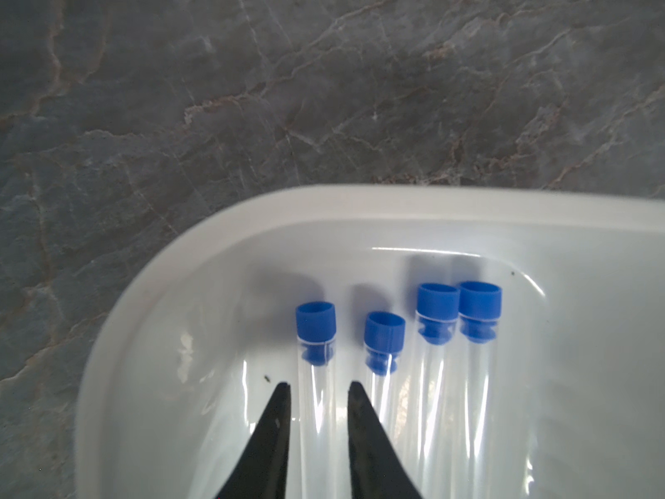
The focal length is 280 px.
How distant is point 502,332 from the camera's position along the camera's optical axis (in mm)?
124

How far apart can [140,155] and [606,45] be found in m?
0.190

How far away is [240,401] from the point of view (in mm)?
118

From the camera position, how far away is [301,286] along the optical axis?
0.114 metres

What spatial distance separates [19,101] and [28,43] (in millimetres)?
20

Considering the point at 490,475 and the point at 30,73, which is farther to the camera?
the point at 490,475

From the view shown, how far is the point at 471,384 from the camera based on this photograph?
125 millimetres

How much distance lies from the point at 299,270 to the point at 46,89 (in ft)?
0.383

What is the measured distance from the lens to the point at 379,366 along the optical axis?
0.116 meters

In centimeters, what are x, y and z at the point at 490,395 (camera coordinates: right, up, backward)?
(6.8, -5.9, -12.7)

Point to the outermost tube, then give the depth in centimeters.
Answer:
(318, 415), 12.1 centimeters

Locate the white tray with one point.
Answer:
[346,203]

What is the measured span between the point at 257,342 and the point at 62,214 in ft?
0.300

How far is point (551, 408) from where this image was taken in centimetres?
12.8

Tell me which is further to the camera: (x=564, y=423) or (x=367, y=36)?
(x=564, y=423)

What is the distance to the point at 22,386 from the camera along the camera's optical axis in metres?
0.112

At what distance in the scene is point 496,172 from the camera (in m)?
0.119

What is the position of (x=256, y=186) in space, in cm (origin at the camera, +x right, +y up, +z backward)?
(-3.1, 2.4, -11.0)
